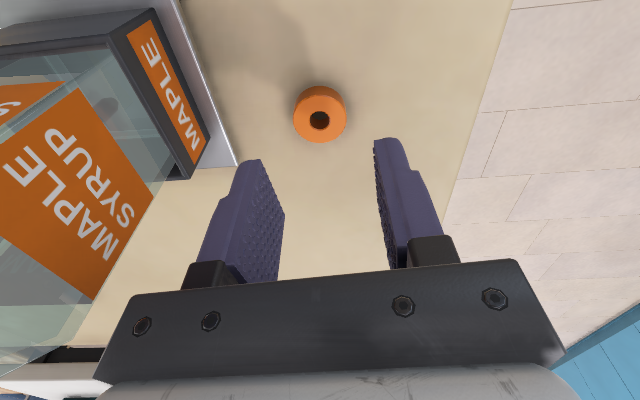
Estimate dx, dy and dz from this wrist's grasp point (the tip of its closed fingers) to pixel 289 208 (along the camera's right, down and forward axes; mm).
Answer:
(-27, 15, 104)

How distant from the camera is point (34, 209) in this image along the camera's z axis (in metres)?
0.080

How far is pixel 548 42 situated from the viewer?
2.711 feet

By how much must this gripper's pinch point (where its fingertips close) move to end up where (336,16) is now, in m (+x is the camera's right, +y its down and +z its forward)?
(0.006, -0.080, 0.006)

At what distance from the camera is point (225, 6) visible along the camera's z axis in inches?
5.31

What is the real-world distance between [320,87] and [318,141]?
0.031m

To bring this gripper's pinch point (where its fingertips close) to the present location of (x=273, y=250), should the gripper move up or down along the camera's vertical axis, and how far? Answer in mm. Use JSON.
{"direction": "down", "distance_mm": 30}

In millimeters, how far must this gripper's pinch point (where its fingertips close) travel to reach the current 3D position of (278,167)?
81

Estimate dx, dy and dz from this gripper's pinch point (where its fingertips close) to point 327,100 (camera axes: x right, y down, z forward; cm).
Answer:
(0.2, -4.6, 2.4)

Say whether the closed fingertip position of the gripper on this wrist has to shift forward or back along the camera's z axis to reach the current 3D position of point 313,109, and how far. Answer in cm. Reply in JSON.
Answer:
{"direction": "forward", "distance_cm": 2.8}

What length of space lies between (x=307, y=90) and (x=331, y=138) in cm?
3.0

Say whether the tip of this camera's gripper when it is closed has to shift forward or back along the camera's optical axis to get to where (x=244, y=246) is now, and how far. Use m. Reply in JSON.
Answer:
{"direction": "back", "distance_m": 0.037}

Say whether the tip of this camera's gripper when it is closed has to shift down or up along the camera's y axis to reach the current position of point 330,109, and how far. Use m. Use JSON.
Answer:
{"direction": "up", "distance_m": 0.042}

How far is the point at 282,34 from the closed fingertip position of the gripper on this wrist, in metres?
0.078

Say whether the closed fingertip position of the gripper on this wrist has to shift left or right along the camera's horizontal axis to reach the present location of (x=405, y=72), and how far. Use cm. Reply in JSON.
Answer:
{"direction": "right", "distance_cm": 4.5}

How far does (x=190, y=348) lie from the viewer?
62 mm

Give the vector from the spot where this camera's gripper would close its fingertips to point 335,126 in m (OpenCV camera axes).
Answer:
(0.007, -0.035, 0.035)

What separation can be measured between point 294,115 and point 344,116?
0.028 meters

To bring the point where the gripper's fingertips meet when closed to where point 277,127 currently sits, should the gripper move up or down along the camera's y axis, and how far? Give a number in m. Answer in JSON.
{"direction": "up", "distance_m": 0.038}

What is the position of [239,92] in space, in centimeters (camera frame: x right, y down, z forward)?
(-4.6, -6.2, 16.5)
